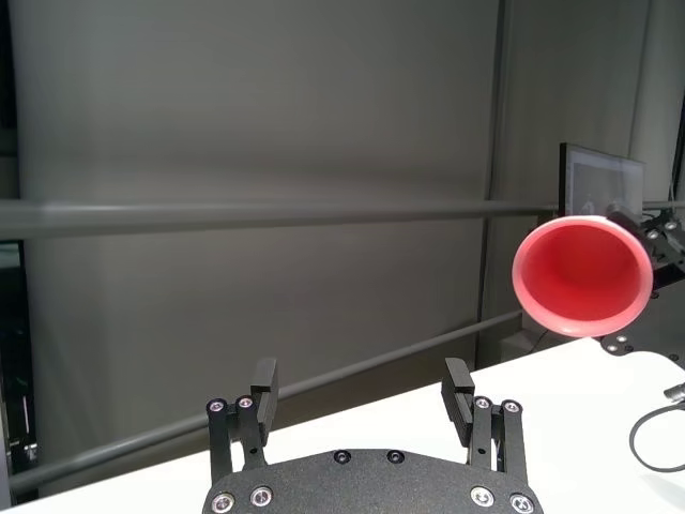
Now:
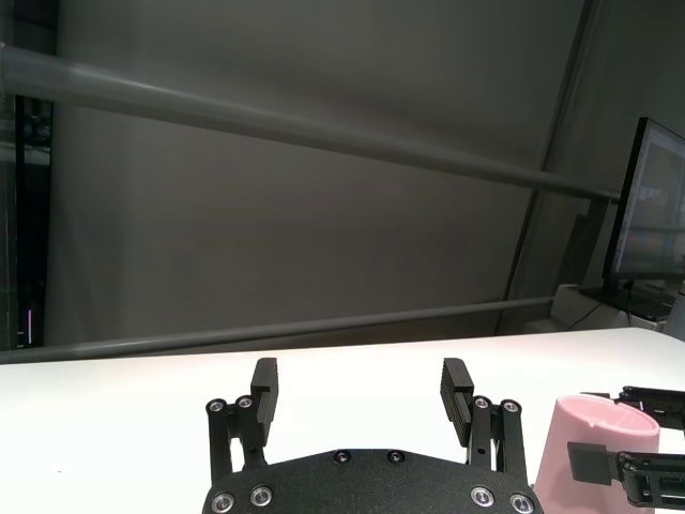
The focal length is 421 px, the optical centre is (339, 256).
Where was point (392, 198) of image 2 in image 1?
[355, 248]
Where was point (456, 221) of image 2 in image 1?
[419, 256]
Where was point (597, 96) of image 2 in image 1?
[525, 120]
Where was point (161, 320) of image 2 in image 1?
[151, 409]
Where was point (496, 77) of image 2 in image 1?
[430, 121]
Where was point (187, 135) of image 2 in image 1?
[153, 230]
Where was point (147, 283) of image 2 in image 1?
[133, 376]
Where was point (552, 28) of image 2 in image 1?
[472, 70]
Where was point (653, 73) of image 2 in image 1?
[569, 91]
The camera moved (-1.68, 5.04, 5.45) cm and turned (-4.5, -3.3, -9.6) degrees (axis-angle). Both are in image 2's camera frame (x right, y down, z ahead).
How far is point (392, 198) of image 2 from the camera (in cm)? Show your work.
Match in image 1: (355, 248)
Lens distortion: small
With the camera's turn undone = (355, 248) rotated by (4.5, 3.3, 9.6) degrees = (383, 220)
Shift in y = 220 − 198 = 22 px
Pixels from centre = 220 − 256 = -36 px
Depth = (focal length × move down − pixels from centre × move ahead) ÷ shift = (421 × 5.04 − (-36) × 5.45) ÷ 22 = (2121.84 − (-196.2)) ÷ 22 = 2318.04 ÷ 22 = 105.4 cm
